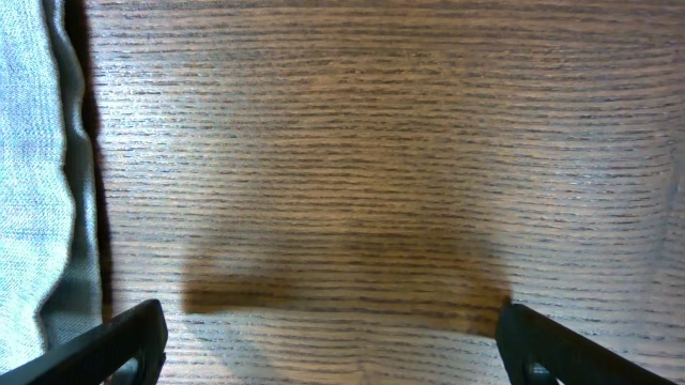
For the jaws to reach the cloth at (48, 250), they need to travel 0.085 m to the left, 0.013 m up and 0.012 m forward.
